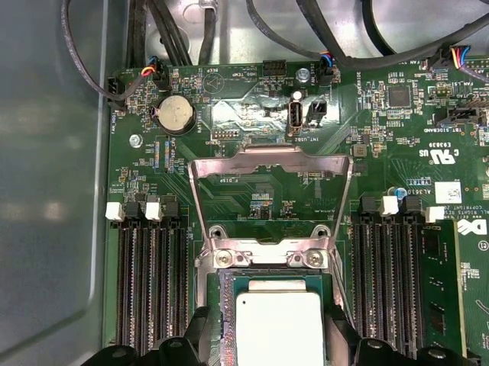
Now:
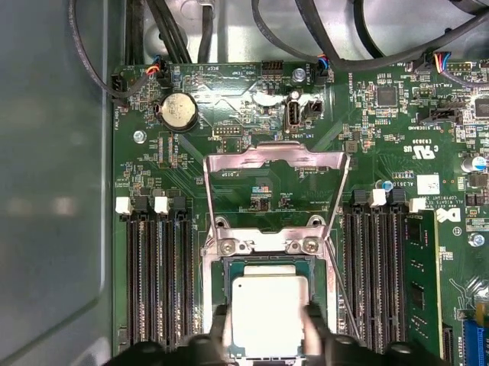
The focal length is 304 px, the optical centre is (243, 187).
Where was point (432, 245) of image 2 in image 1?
[452, 261]
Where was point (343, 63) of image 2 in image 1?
[349, 61]
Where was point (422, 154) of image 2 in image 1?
[440, 159]
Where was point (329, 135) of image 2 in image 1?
[336, 138]
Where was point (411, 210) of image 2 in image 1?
[428, 220]
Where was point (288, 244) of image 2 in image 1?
[290, 256]
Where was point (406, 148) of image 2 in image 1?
[421, 152]
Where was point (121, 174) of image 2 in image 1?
[116, 180]
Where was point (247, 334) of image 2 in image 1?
[244, 355]
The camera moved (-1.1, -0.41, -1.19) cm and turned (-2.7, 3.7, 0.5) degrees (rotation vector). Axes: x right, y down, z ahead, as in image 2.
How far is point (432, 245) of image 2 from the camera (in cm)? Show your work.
Same point in image 1: (452, 261)
Lens distortion: small
Without the rotation = (452, 261) rotated by (2.7, -3.7, -0.5) degrees = (423, 242)
Parallax in x = 423 - 432 = -9 px, too small to triangulate
Depth by eye ~ 14.5 cm
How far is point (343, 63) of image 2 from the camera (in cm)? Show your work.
Same point in image 1: (349, 61)
Lens distortion: small
Without the rotation = (349, 61) rotated by (2.7, -3.7, -0.5) degrees = (328, 46)
Parallax in y = 46 - 63 = -17 px
Pixels from centre = 46 - 187 = -141 px
Depth = (focal length * move down - pixels from centre * move ahead) / parallax = (304 * (-0.41) - (-141) * (-1.19)) / (-17) = (-124.64 - 167.79) / (-17) = -292.43 / (-17) = 17.2 cm
